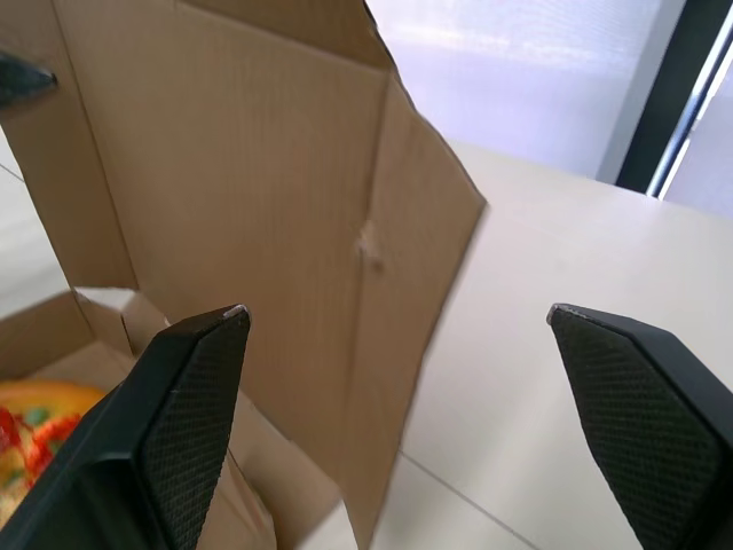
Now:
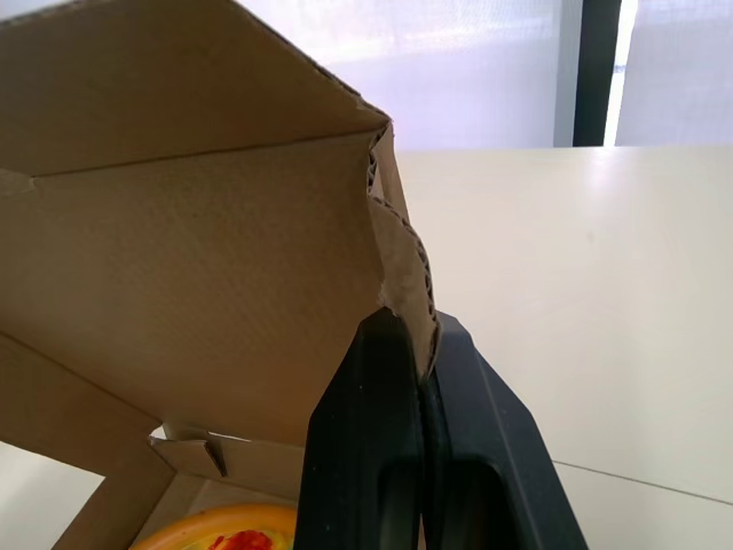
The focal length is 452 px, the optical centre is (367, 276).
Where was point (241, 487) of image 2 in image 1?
hidden
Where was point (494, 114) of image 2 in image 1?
[547, 137]
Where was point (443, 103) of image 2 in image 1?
[500, 113]
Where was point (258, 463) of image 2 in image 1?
hidden
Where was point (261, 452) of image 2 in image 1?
hidden
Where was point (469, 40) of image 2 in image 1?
[542, 57]
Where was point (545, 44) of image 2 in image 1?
[617, 80]
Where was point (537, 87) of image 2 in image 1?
[597, 123]
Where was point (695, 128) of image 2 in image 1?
out of view
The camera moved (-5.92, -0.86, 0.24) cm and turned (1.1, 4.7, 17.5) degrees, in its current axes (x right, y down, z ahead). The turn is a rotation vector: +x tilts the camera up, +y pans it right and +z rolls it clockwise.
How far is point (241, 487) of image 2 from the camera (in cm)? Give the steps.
Match in image 1: hidden, so can't triangulate
Depth ≈ 27.6 cm
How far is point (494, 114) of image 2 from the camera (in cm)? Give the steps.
Match in image 1: (547, 137)
Lens distortion: small
With the camera's turn undone = (547, 137) rotated by (-1.1, -4.7, -17.5) degrees = (458, 109)
Shift in x = 458 - 494 = -36 px
Pixels from centre = 458 - 367 = 91 px
Depth = (focal length · move right - pixels from centre · move ahead) / shift = (452 · (-5.92) - 91 · 0.24) / (-36) = (-2675.84 - 21.84) / (-36) = -2697.68 / (-36) = 74.9 cm
